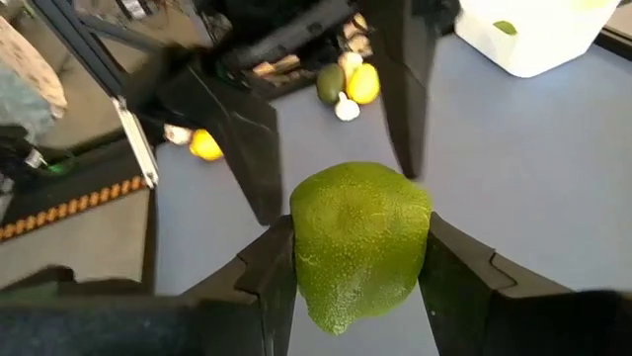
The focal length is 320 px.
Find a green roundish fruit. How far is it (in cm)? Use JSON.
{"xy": [359, 237], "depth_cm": 9.0}
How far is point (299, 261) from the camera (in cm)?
9.6
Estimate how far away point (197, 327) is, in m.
0.040
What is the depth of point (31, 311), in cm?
3.6
